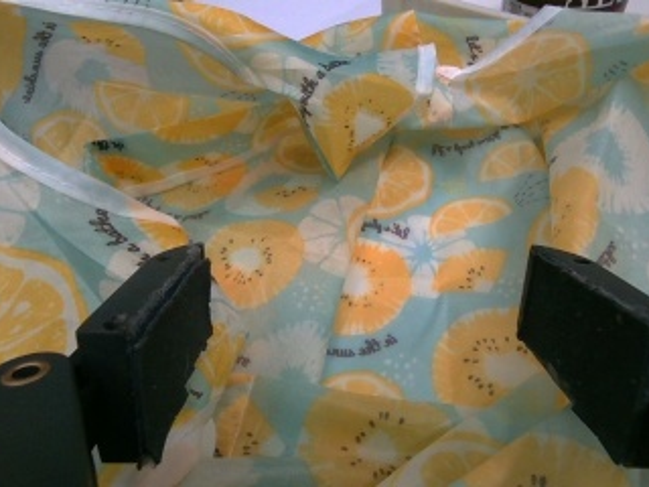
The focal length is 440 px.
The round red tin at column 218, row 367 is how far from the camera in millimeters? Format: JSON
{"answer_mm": null}

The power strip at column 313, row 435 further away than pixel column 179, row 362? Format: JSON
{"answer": null}

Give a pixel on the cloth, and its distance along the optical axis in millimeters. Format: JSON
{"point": [374, 234], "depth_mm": 189}

